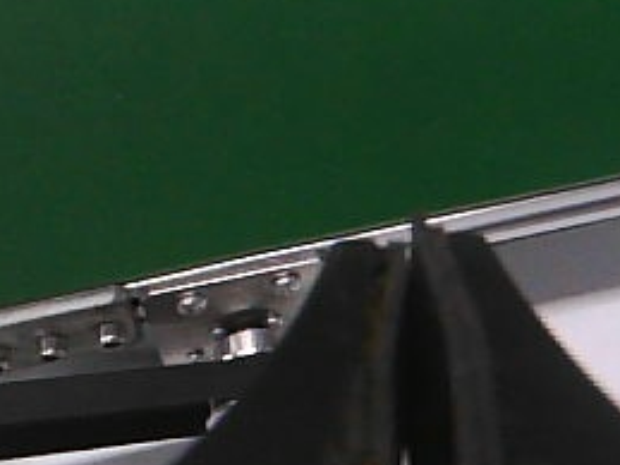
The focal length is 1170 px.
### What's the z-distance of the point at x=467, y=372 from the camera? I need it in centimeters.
Around 9.2cm.

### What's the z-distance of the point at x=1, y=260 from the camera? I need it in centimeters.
31.4cm, roughly.

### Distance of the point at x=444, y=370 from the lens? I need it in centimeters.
Its depth is about 9.8cm.

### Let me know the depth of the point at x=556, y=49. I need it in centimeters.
It's about 33.0cm away.

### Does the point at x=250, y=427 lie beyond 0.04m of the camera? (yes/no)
Yes.

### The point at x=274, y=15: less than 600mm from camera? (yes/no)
Yes.

